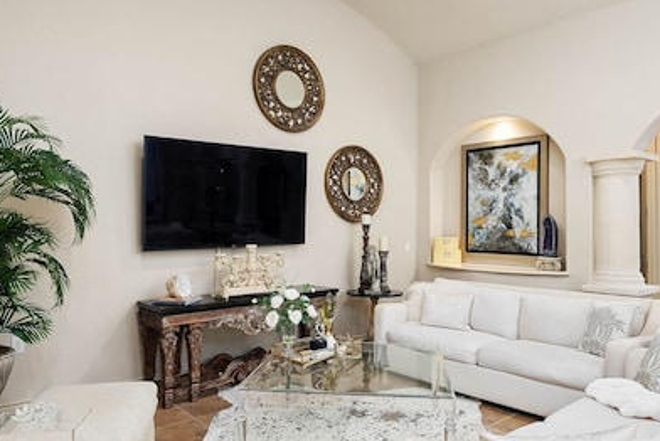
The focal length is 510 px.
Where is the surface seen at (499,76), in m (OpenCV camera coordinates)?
(1.73, -1.46, 5.24)

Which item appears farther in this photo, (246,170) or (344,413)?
(246,170)

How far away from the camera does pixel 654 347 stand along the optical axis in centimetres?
259

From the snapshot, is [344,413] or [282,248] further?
[282,248]

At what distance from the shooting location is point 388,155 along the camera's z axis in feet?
18.9

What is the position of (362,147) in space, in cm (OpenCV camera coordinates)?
(36, -77, 550)

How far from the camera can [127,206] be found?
396 centimetres

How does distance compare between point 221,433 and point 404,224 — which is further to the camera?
point 404,224

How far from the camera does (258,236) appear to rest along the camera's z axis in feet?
15.0

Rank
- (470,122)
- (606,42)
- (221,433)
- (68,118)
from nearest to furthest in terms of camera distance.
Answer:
(221,433), (68,118), (606,42), (470,122)

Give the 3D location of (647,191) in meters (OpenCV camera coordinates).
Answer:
(3.41, -0.31, 5.41)

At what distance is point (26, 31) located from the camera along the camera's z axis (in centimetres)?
362

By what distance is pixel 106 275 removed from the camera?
151 inches

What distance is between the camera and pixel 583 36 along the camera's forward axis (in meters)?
4.61

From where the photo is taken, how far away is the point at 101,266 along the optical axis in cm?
382

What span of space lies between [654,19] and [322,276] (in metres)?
3.61

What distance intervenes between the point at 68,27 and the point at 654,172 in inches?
221

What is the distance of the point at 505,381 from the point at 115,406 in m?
2.55

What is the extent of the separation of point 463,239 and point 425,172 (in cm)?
91

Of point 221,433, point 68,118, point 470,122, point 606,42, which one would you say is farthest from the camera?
point 470,122

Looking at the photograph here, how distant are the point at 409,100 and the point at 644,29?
244 centimetres

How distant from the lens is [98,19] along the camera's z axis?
392cm

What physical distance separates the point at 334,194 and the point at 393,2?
1.99 metres
